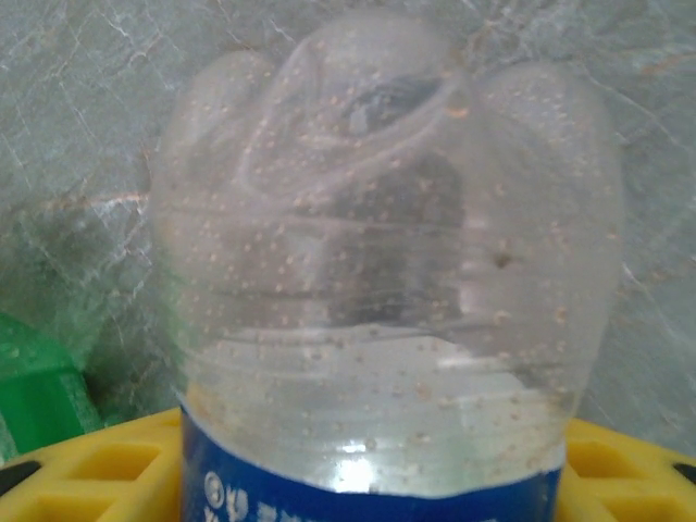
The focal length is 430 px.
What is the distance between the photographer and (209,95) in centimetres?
11.0

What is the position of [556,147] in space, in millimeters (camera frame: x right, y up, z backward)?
(43, 23, -90)

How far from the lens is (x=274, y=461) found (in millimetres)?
54

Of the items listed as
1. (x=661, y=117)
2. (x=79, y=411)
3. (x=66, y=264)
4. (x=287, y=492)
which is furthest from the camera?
(x=66, y=264)

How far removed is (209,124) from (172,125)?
13 millimetres

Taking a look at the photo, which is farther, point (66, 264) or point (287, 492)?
point (66, 264)

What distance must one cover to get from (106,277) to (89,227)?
0.016 metres

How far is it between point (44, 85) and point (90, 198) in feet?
0.125

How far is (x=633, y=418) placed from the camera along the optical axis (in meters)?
0.089

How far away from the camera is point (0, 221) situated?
0.435ft

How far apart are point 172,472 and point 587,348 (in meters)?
0.082

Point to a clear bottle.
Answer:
(381, 272)

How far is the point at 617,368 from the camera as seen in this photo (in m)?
0.089

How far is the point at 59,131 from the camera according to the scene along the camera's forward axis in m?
0.125

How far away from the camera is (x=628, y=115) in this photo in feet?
0.285

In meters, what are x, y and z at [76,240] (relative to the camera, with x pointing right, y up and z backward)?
(-0.082, 0.005, -0.125)

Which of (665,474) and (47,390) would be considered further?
(47,390)

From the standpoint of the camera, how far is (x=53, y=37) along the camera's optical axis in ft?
0.408
